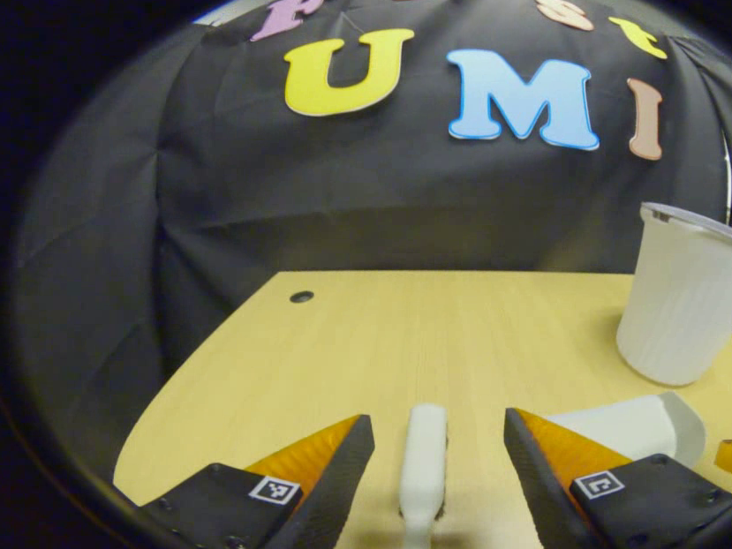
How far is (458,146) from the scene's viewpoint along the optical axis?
493mm

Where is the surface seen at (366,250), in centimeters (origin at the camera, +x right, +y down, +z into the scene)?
(0.1, -6.4, 65.2)

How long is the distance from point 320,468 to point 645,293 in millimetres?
386

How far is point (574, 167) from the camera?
44.3 centimetres

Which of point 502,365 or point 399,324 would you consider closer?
point 502,365

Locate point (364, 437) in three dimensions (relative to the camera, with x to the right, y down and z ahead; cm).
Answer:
(-0.6, 9.7, 12.8)

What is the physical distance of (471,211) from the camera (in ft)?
1.805

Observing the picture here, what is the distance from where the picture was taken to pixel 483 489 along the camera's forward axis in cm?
16.2

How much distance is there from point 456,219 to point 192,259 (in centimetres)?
76.9

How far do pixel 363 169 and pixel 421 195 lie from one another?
139 mm

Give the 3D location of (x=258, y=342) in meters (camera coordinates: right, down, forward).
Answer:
(-0.194, 0.127, 0.458)

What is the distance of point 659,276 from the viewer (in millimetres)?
190

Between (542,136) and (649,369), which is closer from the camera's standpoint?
(649,369)

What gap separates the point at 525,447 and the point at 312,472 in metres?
0.089

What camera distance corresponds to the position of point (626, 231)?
18.27 inches

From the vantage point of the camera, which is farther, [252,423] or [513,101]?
[513,101]

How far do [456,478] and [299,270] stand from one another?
62.1 cm

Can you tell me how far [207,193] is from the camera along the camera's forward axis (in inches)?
26.03

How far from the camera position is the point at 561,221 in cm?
50.6

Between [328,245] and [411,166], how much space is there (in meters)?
0.275

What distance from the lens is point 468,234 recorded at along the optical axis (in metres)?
0.575
